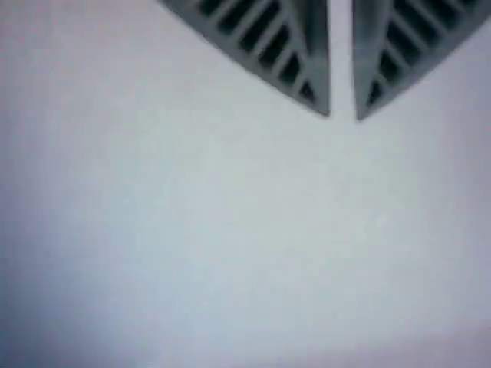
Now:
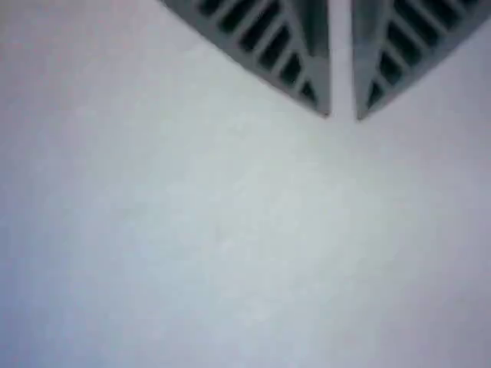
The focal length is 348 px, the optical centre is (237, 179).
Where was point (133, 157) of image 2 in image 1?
[173, 226]
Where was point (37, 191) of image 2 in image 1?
[128, 253]
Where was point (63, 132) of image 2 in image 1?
[133, 219]
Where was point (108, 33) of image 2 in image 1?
[144, 159]
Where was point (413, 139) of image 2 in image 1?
[313, 190]
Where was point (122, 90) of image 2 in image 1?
[159, 190]
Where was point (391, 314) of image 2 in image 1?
[313, 281]
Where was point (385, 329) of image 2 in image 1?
[311, 288]
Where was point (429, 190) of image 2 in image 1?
[324, 216]
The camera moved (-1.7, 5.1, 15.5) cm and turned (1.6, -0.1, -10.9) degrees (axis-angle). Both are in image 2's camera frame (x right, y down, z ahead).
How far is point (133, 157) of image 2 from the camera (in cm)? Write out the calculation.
Match in image 1: (173, 226)
Lens distortion: small
Without the rotation = (173, 226) rotated by (-1.6, 0.1, 10.9) degrees = (165, 223)
Parallax in y = 223 − 157 = 66 px
Pixels from centre = 223 − 179 = 44 px
Depth = (focal length × move down − pixels from centre × move ahead) ÷ parallax = (348 × 5.1 − 44 × 15.5) ÷ 66 = (1774.8 − 682) ÷ 66 = 1092.8 ÷ 66 = 16.6 cm
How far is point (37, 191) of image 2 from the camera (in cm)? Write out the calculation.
Match in image 1: (128, 253)
Lens distortion: small
Without the rotation = (128, 253) rotated by (-1.6, 0.1, 10.9) degrees = (115, 241)
Parallax in x = 115 − 37 = 78 px
Pixels from centre = 115 − 237 = -122 px
Depth = (focal length × move right − pixels from centre × move ahead) ÷ parallax = (348 × (-1.7) − (-122) × 15.5) ÷ 78 = (-591.6 − (-1891)) ÷ 78 = 1299.4 ÷ 78 = 16.7 cm
